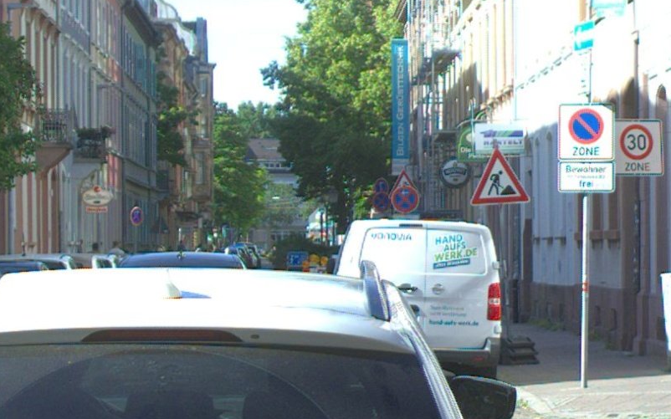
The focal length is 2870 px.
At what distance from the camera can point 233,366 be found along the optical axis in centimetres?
621

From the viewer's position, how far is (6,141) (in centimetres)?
4307

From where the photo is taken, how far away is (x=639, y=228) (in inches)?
1662

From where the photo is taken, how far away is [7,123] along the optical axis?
42650mm

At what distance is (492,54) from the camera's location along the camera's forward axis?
75.5 metres

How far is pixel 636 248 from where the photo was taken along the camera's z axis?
42962mm
